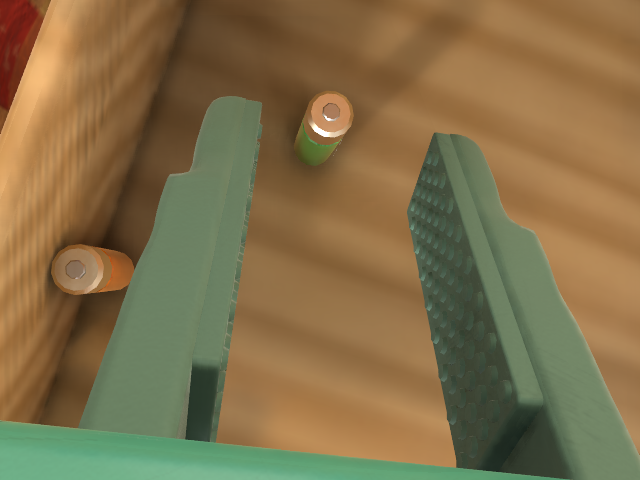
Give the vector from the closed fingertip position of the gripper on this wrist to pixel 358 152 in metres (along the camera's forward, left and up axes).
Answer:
(0.084, -0.010, 0.008)

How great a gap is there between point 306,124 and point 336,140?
11mm

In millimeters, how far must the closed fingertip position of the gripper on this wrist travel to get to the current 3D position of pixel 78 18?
63

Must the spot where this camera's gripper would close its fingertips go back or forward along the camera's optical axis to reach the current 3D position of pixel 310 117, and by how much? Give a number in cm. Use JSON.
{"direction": "forward", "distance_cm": 3.3}

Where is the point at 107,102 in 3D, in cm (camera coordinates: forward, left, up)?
(16.9, 5.9, 3.8)

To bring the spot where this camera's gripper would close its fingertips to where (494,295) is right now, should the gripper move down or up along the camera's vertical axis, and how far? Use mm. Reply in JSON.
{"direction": "down", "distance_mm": 33}

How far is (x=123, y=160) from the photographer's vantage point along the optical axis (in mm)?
206

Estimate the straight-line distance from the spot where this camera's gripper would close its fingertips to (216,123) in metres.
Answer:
0.04

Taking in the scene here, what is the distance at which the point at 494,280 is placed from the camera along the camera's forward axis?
9.3 centimetres

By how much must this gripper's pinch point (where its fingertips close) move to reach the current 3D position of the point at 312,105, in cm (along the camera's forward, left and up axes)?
(3.3, 0.6, 1.4)

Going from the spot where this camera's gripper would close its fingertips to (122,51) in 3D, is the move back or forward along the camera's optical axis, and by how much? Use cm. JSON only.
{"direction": "forward", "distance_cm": 2.3}

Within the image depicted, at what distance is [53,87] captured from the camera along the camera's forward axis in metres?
0.13

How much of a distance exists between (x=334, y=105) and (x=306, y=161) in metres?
0.05

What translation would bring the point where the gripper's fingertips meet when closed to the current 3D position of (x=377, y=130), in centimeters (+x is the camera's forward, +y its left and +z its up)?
(8.5, -1.8, 1.6)

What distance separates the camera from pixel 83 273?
165 millimetres

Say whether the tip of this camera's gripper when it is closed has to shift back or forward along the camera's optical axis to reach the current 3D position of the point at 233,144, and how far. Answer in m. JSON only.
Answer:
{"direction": "back", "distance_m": 0.035}

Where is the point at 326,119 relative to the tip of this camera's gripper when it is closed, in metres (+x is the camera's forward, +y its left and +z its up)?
(0.032, 0.002, 0.010)

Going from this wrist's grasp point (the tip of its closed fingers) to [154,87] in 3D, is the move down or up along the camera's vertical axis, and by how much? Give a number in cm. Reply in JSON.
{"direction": "up", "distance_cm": 2.9}

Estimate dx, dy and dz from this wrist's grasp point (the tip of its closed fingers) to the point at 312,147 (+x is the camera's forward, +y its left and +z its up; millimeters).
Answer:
(52, 7, 5)
